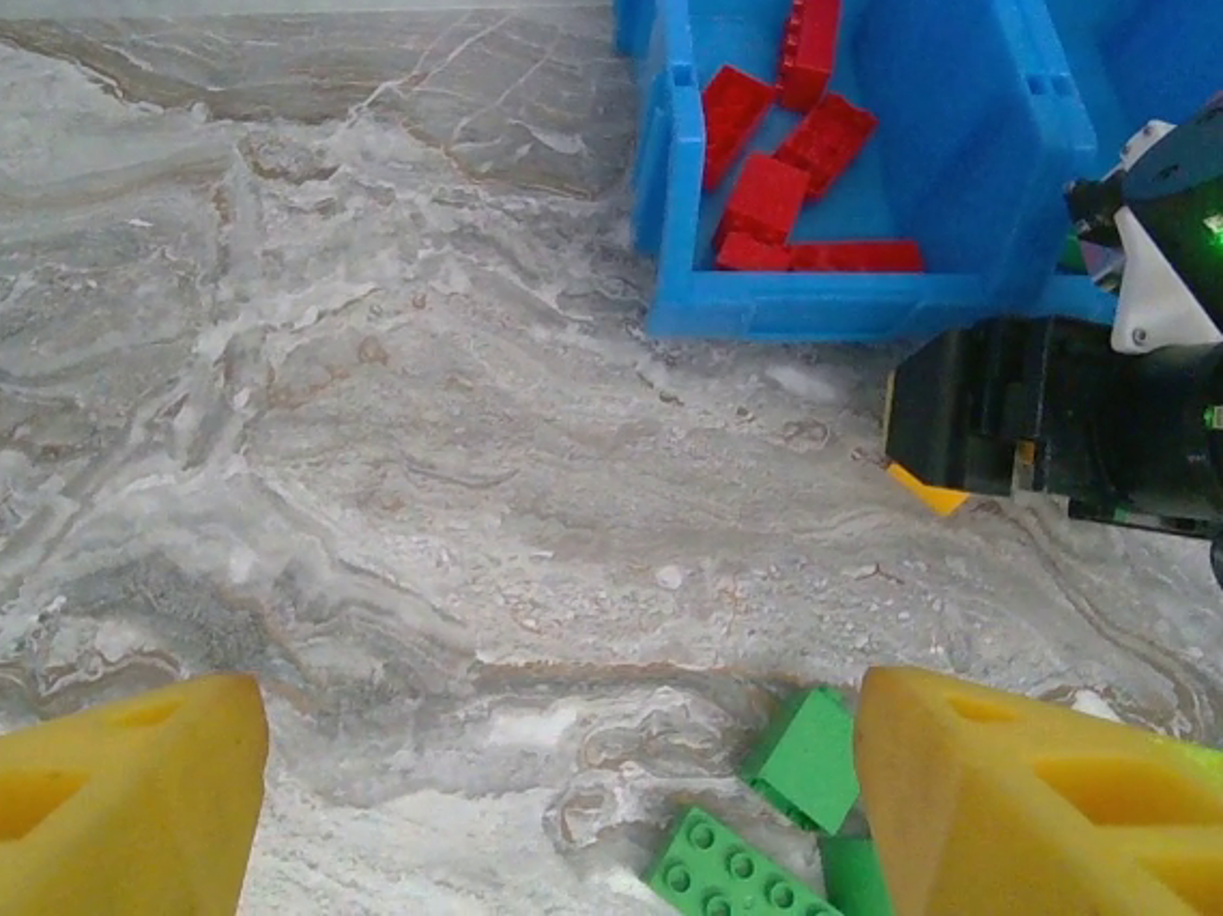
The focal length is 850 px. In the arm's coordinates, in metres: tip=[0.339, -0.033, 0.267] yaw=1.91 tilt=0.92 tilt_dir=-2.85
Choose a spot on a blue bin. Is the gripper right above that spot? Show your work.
Blue bin: pixel (953, 56)
Where the gripper would land: (520, 799)
Gap right in the picture ≈ 0.195 m
Gap up in the picture ≈ 0.307 m
Picture right, in the arm's axes = (cos(yaw), sin(yaw)) = (cos(1.91), sin(1.91)) = (-0.333, 0.943)
Picture up, in the arm's axes = (-sin(yaw), cos(yaw)) = (-0.943, -0.333)
Move = gap right · picture right + gap up · picture up = 0.195 · (-0.333, 0.943) + 0.307 · (-0.943, -0.333) = (-0.354, 0.082) m
New position = tip + move = (0.339, -0.033) + (-0.354, 0.082) = (-0.015, 0.049) m
Length of the move = √((-0.354)² + 0.082²) = 0.363 m
Lined up (within 0.02 m)? 0.363 ≥ 0.02, so no
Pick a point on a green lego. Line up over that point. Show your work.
Green lego: pixel (710, 874)
Where the gripper would land: (520, 799)
Gap right in the picture ≈ 0.067 m
Gap up in the picture ≈ -0.025 m
Picture right, in the arm's axes = (cos(yaw), sin(yaw)) = (cos(1.91), sin(1.91)) = (-0.333, 0.943)
Picture up, in the arm's axes = (-sin(yaw), cos(yaw)) = (-0.943, -0.333)
Move = gap right · picture right + gap up · picture up = 0.067 · (-0.333, 0.943) + (-0.025) · (-0.943, -0.333) = (0.001, 0.072) m
New position = tip + move = (0.339, -0.033) + (0.001, 0.072) = (0.340, 0.039) m
Length of the move = √(0.001² + 0.072²) = 0.072 m
Lined up before the move (within 0.02 m)? 0.072 ≥ 0.02, so no
